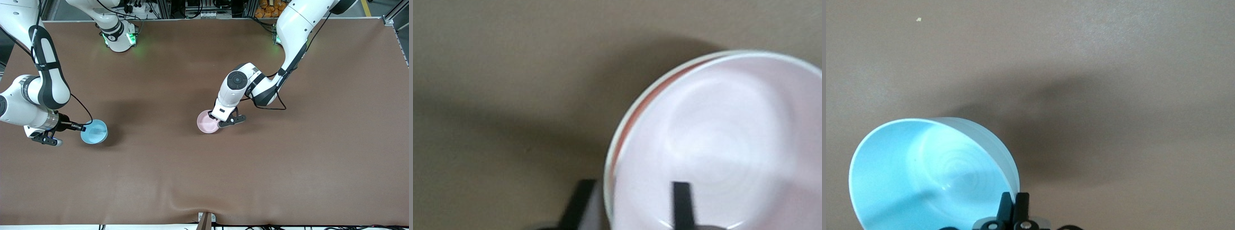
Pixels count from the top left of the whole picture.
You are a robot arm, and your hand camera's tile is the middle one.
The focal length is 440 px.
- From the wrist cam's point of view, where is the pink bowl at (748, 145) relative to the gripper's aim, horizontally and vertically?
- You'd go 0.052 m right and 0.017 m up.
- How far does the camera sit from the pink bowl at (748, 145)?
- I'd estimate 0.211 m.
